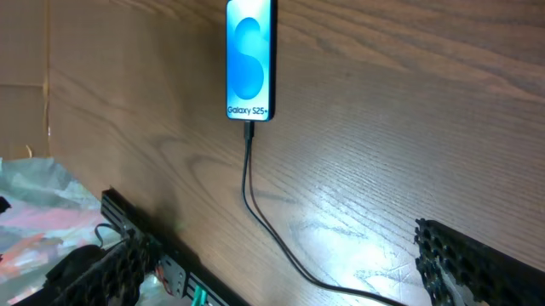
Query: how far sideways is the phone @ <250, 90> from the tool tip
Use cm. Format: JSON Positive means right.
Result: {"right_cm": -2.7}
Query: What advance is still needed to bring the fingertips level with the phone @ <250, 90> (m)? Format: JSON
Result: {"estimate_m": 0.286}
